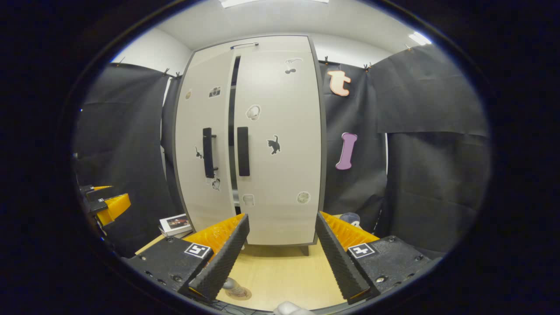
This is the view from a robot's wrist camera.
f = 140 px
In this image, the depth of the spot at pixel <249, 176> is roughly 393 millimetres.
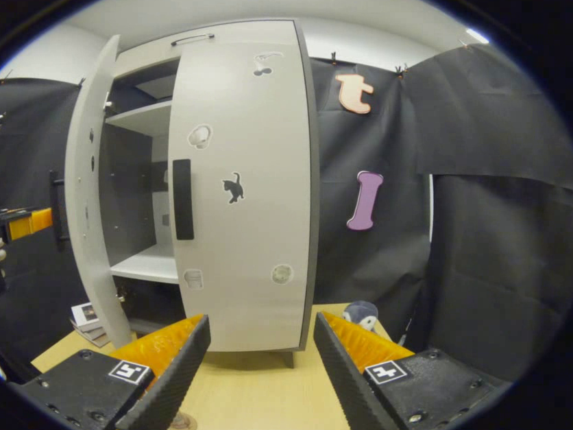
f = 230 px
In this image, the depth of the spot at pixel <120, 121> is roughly 406 millimetres.
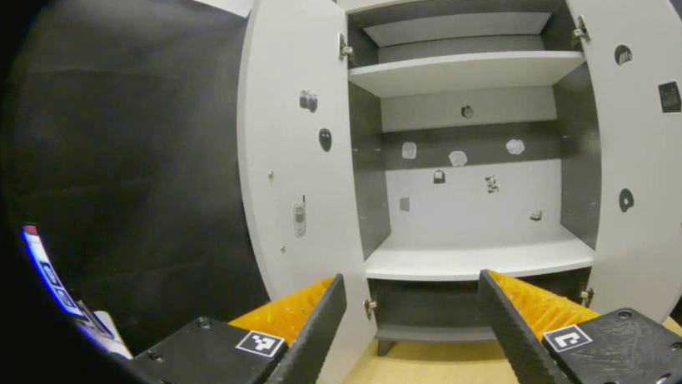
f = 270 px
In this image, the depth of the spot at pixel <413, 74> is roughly 456 millimetres.
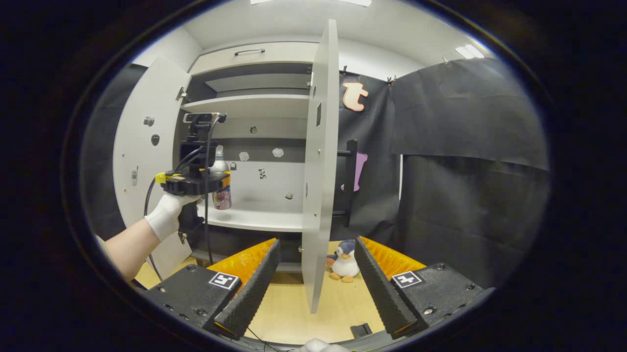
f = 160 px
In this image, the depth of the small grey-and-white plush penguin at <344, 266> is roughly 577 millimetres.
